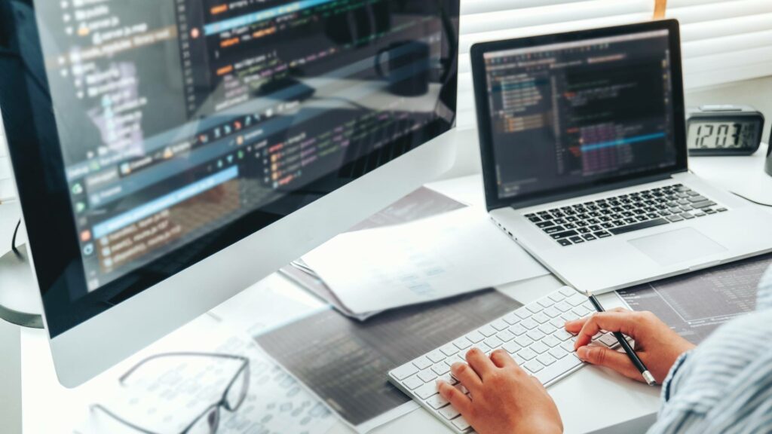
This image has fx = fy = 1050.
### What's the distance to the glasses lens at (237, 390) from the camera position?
about 1.10 m

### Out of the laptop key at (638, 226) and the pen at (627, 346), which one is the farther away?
the laptop key

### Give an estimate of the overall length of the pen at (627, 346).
about 0.12 m

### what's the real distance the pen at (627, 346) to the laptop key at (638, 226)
about 0.29 m

